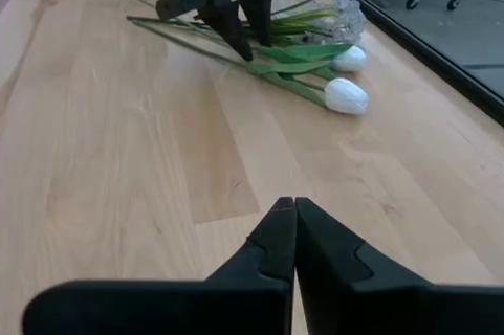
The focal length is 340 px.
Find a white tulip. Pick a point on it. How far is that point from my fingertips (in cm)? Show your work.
Where the fingertips would meet: pixel (296, 207), depth ≈ 10.9 cm
White tulip: pixel (347, 97), depth ≈ 33.5 cm
Ahead = object depth − fingertip depth = 33.5 − 10.9 = 22.6 cm
Right of the fingertips ≈ 7.3 cm
Down from the fingertips ≈ -7.1 cm
Total distance = √(ahead² + right² + down²) = √(22.6² + 7.3² + (-7.1)²) = 24.8 cm
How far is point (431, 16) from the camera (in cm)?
337.7
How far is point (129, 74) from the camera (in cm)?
35.7
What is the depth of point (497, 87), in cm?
241.6
